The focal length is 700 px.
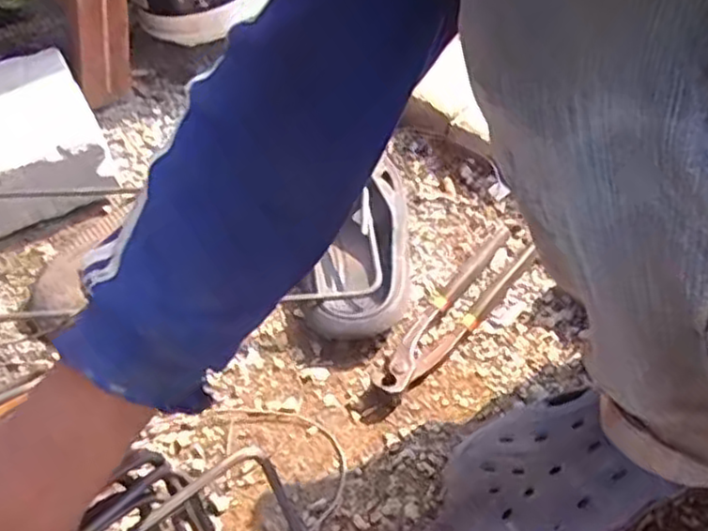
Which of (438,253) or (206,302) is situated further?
(438,253)

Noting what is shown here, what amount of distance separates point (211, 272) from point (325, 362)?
28.2 cm

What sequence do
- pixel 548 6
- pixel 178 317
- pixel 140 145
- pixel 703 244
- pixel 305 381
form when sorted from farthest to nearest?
pixel 140 145, pixel 305 381, pixel 178 317, pixel 703 244, pixel 548 6

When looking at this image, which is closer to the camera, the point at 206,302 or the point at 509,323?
the point at 206,302

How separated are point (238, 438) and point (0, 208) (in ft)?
1.047

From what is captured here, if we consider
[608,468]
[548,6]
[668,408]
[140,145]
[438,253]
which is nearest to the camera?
[548,6]

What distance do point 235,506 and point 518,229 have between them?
384 millimetres

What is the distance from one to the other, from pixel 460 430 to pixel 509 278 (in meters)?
0.163

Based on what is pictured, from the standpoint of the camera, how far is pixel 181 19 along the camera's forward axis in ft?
2.715

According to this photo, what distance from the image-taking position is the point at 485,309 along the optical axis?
61.8cm

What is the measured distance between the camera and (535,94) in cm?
23.1

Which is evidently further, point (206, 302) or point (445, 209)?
point (445, 209)

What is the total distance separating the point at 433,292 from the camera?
0.642 meters

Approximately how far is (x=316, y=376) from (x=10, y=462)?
0.957ft

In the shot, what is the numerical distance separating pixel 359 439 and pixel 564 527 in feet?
0.548

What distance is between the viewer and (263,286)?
0.333 m

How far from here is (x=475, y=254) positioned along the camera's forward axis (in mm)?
684

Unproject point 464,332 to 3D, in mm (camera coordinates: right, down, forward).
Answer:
(94, 57, 600)

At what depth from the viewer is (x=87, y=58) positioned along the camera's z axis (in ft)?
2.600

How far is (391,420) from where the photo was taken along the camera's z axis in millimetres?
549

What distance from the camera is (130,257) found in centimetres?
32.3

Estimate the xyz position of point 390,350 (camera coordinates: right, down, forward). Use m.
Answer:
(0.031, 0.072, 0.600)

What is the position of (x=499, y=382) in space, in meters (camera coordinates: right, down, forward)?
(0.118, 0.095, 0.573)
